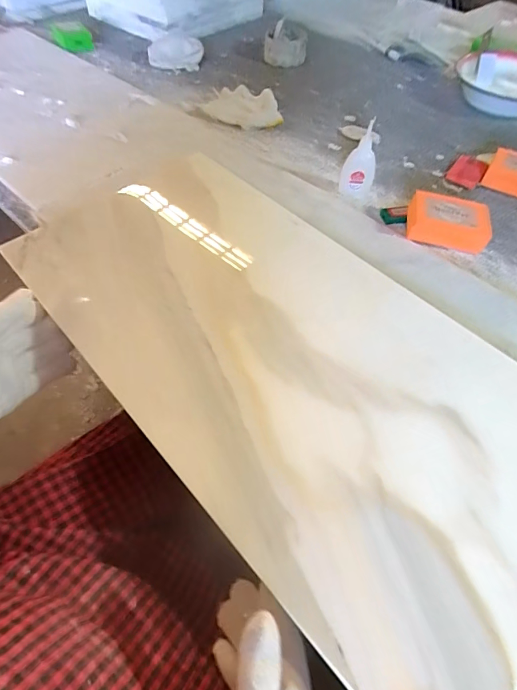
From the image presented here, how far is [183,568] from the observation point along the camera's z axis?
1.359ft

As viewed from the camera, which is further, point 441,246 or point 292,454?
point 441,246

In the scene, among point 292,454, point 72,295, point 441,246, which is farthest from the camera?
point 441,246

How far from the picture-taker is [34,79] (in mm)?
725

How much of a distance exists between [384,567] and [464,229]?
0.383 meters

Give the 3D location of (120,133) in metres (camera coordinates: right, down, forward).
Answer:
(-0.211, -0.323, 0.595)

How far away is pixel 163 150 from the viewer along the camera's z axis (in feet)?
1.869

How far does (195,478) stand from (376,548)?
146 mm

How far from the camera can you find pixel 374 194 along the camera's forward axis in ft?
1.815

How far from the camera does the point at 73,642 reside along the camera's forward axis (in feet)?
0.905

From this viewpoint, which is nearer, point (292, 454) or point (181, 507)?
point (292, 454)

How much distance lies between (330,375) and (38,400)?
3.853 ft

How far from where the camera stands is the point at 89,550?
0.368m

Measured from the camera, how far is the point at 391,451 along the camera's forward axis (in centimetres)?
32.4

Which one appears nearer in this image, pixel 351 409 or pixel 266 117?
pixel 351 409

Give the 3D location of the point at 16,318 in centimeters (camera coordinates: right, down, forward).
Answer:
(-23.3, -2.6, 37.5)

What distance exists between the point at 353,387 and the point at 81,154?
1.745ft

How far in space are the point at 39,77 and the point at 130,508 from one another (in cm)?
79.2

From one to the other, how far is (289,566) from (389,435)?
0.434ft

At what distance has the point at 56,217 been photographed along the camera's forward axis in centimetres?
49.9

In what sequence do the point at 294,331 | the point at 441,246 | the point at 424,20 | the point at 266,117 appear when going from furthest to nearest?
1. the point at 424,20
2. the point at 266,117
3. the point at 441,246
4. the point at 294,331

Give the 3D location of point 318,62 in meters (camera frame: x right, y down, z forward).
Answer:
(0.114, -0.536, 0.740)

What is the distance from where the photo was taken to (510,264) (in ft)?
1.563
